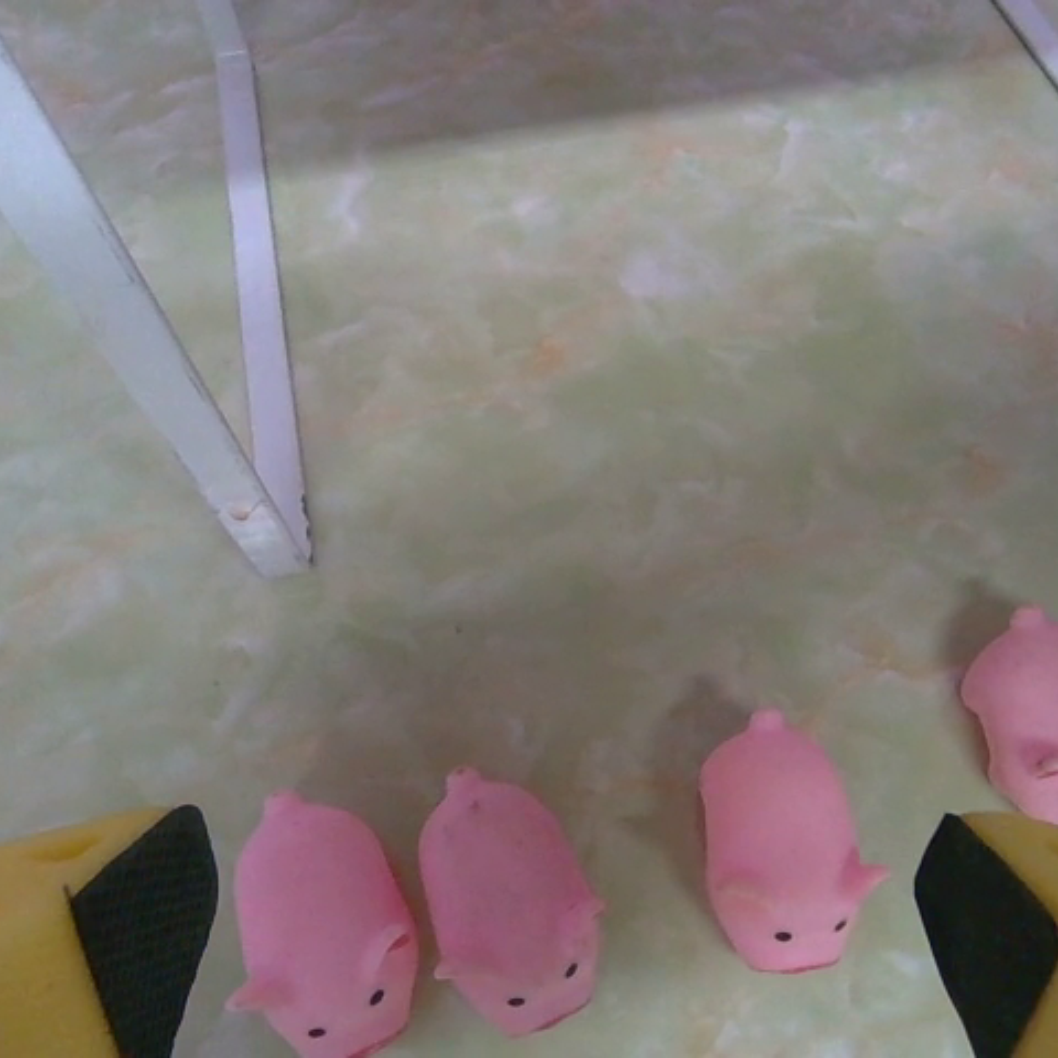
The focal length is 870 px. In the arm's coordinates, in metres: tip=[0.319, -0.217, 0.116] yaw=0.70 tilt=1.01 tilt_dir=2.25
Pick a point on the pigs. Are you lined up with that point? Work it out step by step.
Pigs: pixel (505, 900)
Spot straight below the gripper: (556, 881)
Offset right in the image ~ -0.009 m
Offset up in the image ~ -0.004 m
Image right, in the arm's axes = (cos(yaw), sin(yaw)) = (cos(0.70), sin(0.70)) = (0.765, 0.644)
Image up, in the arm's axes = (-sin(yaw), cos(yaw)) = (-0.644, 0.765)
Move = offset right * image right + offset up * image up = -0.009 * (0.765, 0.644) + (-0.004) * (-0.644, 0.765) = (-0.004, -0.009) m
New position = tip + move = (0.319, -0.217) + (-0.004, -0.009) = (0.315, -0.226) m
Length of the move = sqrt((-0.004)**2 + (-0.009)**2) = 0.010 m
Lined up (within 0.02 m)? 0.010 < 0.02, so yes
